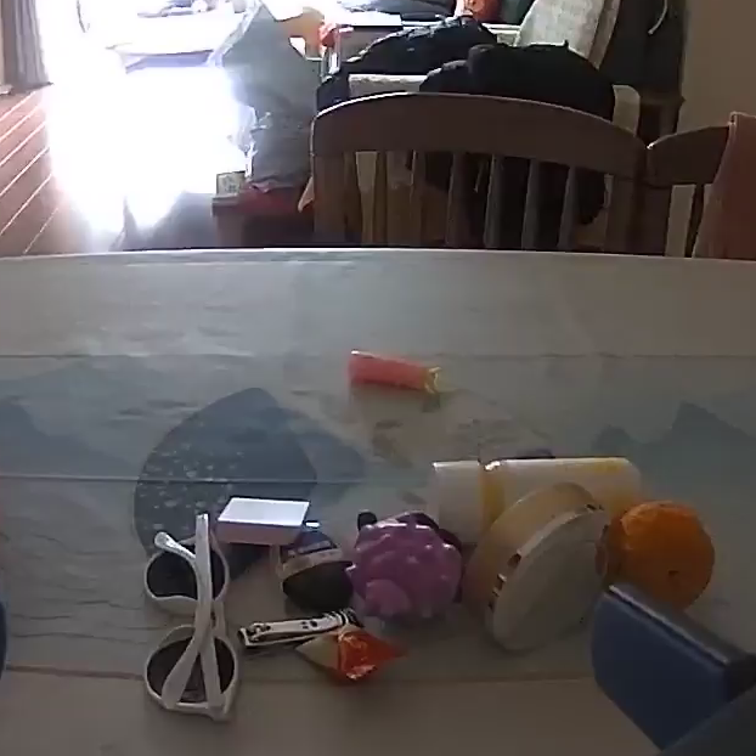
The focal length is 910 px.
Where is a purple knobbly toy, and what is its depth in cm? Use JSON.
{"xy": [406, 574], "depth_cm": 37.8}
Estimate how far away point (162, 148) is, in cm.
350.2
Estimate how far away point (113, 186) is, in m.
3.210
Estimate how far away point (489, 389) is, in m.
0.576
